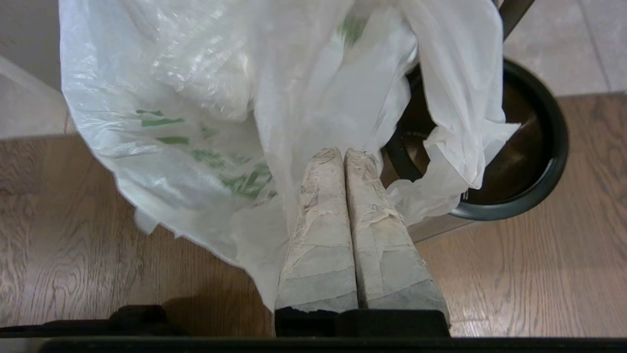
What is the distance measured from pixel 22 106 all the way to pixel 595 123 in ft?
4.25

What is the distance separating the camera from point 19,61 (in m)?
0.51

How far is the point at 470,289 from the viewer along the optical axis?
60.2cm

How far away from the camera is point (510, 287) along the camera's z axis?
0.60m

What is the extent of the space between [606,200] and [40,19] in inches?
44.50

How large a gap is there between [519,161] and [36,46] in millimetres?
780

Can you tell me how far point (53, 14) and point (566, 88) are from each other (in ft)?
3.45

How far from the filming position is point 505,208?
35.0 centimetres

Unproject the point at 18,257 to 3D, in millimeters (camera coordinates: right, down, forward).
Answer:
(-603, 160, 650)

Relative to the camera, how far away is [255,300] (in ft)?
2.00

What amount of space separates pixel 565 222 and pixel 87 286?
3.171ft

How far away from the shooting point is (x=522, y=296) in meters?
0.60

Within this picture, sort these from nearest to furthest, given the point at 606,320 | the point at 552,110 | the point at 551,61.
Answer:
the point at 552,110 < the point at 606,320 < the point at 551,61

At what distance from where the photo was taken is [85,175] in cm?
69.0

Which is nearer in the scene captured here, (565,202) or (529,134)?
(529,134)

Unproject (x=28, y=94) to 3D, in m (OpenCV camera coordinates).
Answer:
(-0.672, -0.200, 0.749)

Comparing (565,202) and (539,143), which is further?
(565,202)

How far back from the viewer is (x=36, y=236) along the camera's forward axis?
660 mm

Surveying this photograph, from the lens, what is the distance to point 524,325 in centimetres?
58.8

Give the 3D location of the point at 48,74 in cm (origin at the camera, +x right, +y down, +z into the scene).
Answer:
(-47.2, -18.7, 56.6)

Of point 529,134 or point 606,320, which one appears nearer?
point 529,134

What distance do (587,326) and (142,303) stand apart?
33.39 inches

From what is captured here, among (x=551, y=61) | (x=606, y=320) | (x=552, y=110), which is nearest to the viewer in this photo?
(x=552, y=110)
